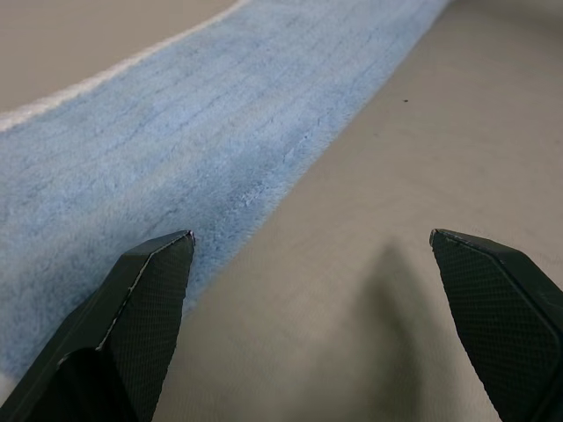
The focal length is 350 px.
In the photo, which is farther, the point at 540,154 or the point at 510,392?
the point at 540,154

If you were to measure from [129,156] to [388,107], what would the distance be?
129 millimetres

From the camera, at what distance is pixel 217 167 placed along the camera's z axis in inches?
5.14

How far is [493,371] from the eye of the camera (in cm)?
7.2

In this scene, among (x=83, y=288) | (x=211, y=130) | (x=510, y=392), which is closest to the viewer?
(x=510, y=392)

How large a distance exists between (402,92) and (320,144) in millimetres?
69

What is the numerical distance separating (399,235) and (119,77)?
0.145 m

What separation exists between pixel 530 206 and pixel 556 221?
1.1 centimetres

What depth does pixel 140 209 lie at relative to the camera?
112 mm

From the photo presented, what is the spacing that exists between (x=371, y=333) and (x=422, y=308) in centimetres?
2.1

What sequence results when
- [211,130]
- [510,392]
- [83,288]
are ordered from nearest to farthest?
[510,392] < [83,288] < [211,130]

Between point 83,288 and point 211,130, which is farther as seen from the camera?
point 211,130

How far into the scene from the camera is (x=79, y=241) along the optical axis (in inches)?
3.86

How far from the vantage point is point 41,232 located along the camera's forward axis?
9.8 cm

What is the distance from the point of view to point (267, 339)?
105 millimetres

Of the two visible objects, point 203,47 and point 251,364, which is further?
point 203,47

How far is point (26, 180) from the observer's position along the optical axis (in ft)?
0.368

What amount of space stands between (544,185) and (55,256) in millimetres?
192

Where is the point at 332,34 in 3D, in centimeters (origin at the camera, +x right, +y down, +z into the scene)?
(3.1, -10.8, 21.0)

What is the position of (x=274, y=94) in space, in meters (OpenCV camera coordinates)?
(-0.003, -0.056, 0.164)

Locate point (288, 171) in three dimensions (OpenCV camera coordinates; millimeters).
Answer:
(3, -17, 144)

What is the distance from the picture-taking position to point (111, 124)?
13.7cm

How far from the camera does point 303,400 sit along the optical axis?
0.316ft
